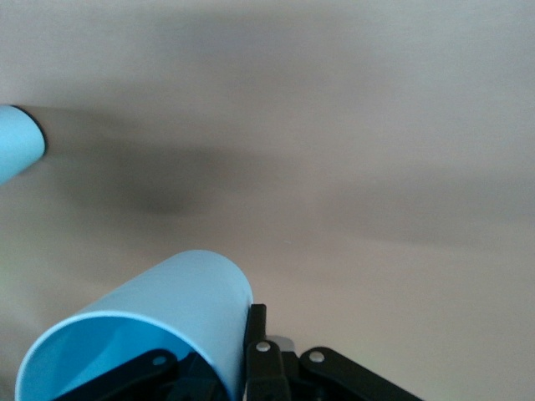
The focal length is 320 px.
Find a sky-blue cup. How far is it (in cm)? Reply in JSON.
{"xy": [188, 304], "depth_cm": 11.9}
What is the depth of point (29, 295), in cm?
47.1
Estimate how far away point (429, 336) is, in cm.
36.4
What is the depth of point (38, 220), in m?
0.39
